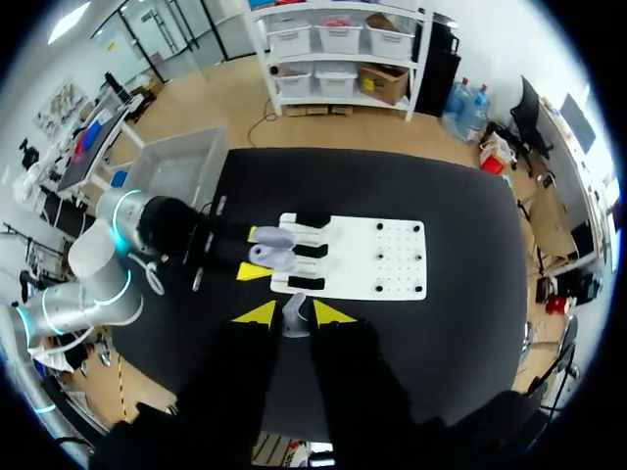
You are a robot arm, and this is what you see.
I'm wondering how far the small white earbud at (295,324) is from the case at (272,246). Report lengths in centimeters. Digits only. 12.9
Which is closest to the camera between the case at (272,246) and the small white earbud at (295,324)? small white earbud
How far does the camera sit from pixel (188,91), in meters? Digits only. 2.199
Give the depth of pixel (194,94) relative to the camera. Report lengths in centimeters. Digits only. 211.1
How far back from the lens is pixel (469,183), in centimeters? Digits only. 39.2
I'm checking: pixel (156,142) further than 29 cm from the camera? Yep
